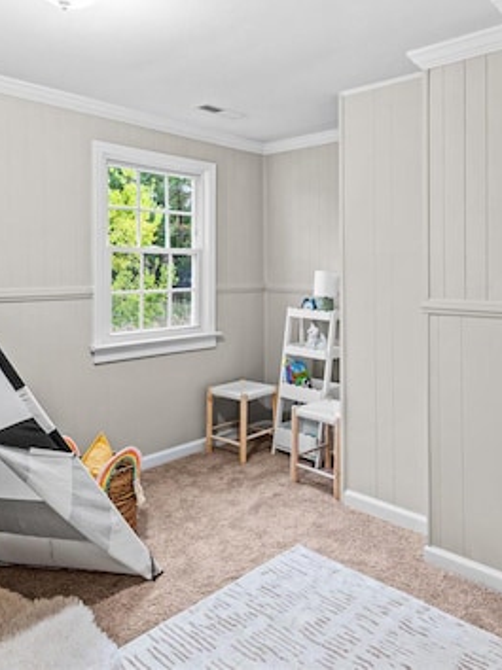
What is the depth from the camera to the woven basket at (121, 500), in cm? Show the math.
Edges: (125, 463), (132, 529)
Physical span across the view ≈ 34.2 cm
Span in the image = √((132 − 125)² + (529 − 463)²) = 66 px
Focal length ≈ 580 px
Distance = focal length × physical span / span in the image = 580 × 34.2 / 66 = 300.5 cm
